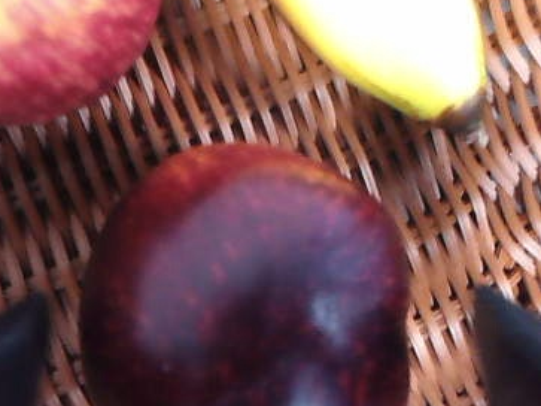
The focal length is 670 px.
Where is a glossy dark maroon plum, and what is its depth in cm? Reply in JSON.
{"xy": [243, 311], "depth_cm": 10.0}
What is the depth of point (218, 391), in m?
0.10
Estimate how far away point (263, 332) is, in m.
0.10
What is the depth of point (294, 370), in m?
0.10
